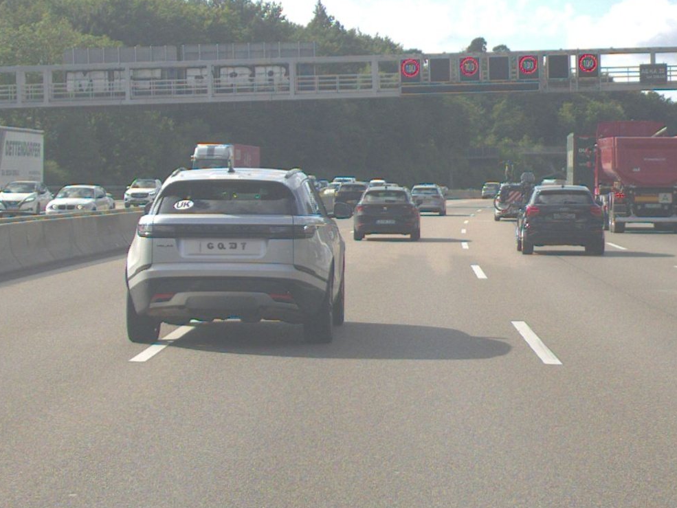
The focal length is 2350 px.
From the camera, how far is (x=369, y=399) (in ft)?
54.1

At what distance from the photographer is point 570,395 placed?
55.0 feet

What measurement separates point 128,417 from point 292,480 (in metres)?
3.25

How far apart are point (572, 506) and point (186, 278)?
9.13 metres

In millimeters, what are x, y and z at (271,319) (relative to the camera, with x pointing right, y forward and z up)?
(-570, 20165, -557)

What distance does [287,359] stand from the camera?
19914mm

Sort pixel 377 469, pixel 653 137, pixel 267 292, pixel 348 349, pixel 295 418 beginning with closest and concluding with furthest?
1. pixel 377 469
2. pixel 295 418
3. pixel 267 292
4. pixel 348 349
5. pixel 653 137

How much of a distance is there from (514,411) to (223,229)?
16.6 ft

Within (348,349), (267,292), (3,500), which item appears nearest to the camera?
(3,500)

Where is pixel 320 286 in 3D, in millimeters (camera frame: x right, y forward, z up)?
(-152, 20270, -283)

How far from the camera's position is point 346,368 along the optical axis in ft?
62.7

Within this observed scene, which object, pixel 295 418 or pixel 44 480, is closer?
pixel 44 480

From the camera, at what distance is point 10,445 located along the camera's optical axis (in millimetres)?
13570

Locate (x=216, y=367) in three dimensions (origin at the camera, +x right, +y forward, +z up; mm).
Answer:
(-990, 19220, -914)

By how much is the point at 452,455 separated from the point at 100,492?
2.38 metres

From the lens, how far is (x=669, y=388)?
57.1 feet

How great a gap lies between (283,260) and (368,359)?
1111 mm

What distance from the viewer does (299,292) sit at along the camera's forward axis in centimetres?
2012

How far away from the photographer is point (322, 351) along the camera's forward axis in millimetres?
20901

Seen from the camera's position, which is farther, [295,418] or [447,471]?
[295,418]

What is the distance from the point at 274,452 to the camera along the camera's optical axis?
13281 millimetres

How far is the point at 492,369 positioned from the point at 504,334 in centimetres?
442

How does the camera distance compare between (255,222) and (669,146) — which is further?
(669,146)
